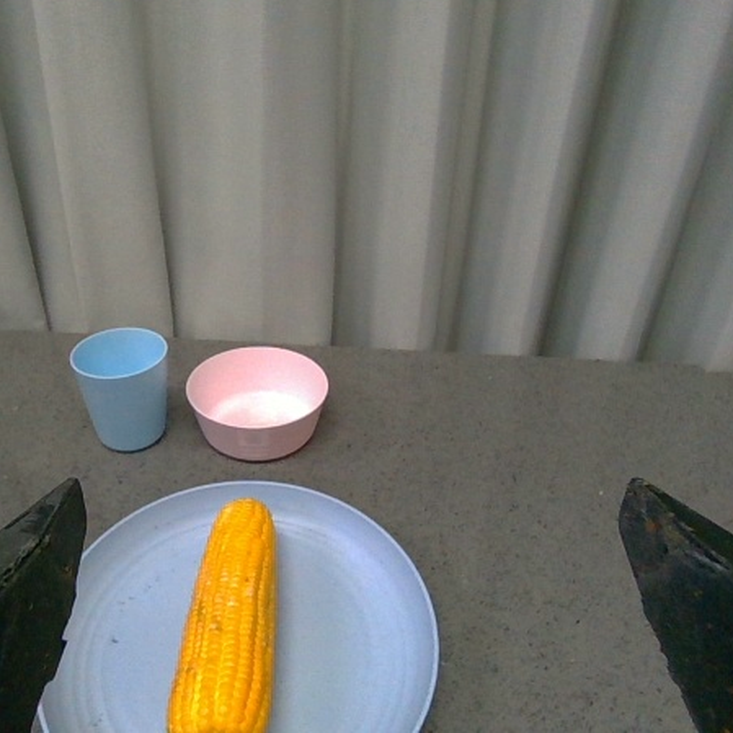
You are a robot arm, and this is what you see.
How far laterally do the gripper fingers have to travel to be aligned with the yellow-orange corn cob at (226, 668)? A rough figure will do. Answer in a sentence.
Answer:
The left/right displacement of the yellow-orange corn cob at (226, 668) relative to the tool tip is 0.04 metres to the left.
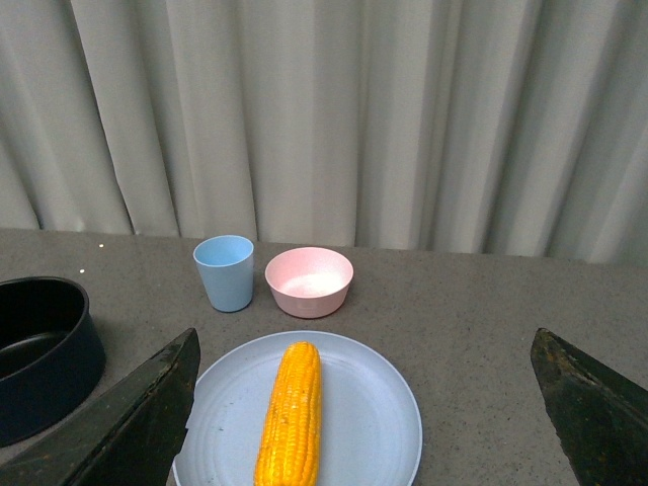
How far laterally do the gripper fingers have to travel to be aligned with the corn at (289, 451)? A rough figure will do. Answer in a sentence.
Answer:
The left/right displacement of the corn at (289, 451) relative to the tool tip is 0.04 metres to the left.
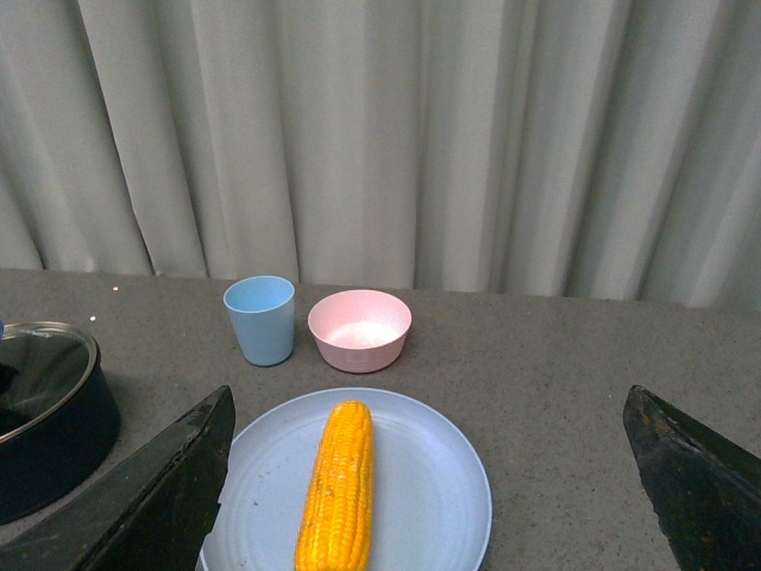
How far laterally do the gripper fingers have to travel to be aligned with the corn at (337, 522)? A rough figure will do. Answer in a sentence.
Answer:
The left/right displacement of the corn at (337, 522) relative to the tool tip is 0.04 metres to the left.
